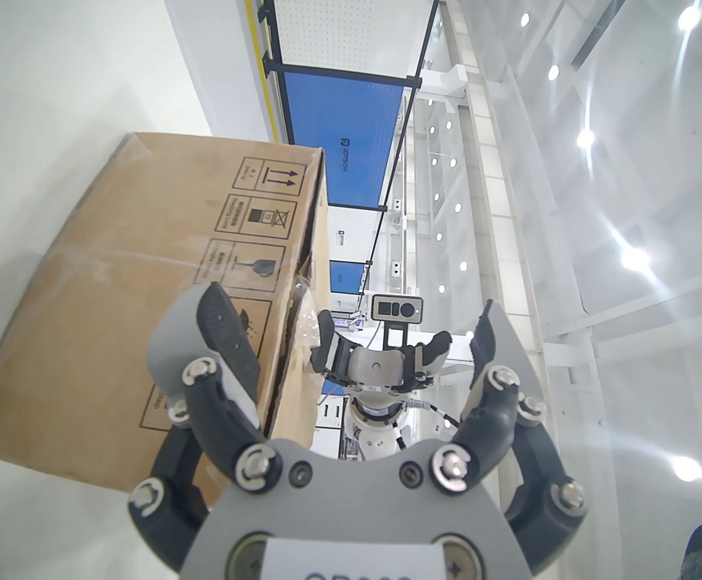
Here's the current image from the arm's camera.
Between the spot at pixel (489,57) and the spot at pixel (340,200), the object deeper in the scene is the spot at pixel (489,57).
The camera's distance to the spot at pixel (307,3) comes out to 1.5 meters.
Looking through the camera, the spot at pixel (554,339) is about 4.7 meters away.
From the lens, the spot at pixel (629,275) is about 3.5 meters away.
The z-distance from the camera to the spot at pixel (312,183) is 0.2 meters.
The distance between the lens and the spot at pixel (626,304) is 3.5 meters.
The straight-line distance between the spot at pixel (629,275) and the spot at pixel (489,57) is 6.1 meters.
Straight-line distance, the spot at pixel (312,183) to the spot at pixel (340,200): 3.0 meters.
